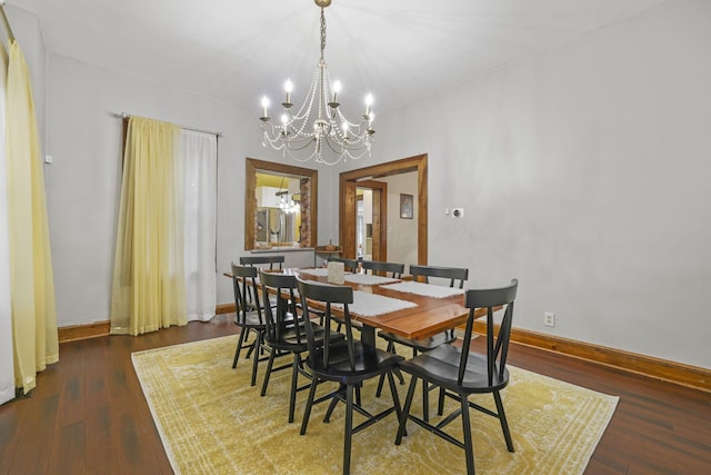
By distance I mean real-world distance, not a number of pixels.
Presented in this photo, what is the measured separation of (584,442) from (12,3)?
504cm

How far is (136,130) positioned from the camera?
11.8 ft

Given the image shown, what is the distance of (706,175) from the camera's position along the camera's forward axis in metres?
2.34

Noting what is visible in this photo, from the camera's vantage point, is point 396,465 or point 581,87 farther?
point 581,87

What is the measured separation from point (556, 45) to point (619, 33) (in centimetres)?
48

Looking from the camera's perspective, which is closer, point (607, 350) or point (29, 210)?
point (29, 210)

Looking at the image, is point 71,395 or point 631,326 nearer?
point 71,395

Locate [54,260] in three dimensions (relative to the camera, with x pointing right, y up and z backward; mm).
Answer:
(-3063, -238, -3248)

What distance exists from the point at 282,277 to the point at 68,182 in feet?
10.0

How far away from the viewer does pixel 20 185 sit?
2279mm

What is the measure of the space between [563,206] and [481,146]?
1093 mm

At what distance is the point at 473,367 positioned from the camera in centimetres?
168

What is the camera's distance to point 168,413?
1.99 meters

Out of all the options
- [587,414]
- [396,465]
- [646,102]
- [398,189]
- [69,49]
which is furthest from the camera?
[398,189]

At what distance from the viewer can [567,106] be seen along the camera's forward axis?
3.00 meters

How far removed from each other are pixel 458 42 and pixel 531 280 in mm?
2425

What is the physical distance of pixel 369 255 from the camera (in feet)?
26.2

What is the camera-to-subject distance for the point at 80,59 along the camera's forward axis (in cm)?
335

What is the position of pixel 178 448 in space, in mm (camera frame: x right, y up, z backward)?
(-925, -1102, -1663)

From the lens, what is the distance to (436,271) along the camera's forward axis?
8.80 feet

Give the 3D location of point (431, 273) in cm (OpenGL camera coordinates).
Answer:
(64, -30, -270)

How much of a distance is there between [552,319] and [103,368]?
4045 mm

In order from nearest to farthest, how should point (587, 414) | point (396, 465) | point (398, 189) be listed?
point (396, 465)
point (587, 414)
point (398, 189)
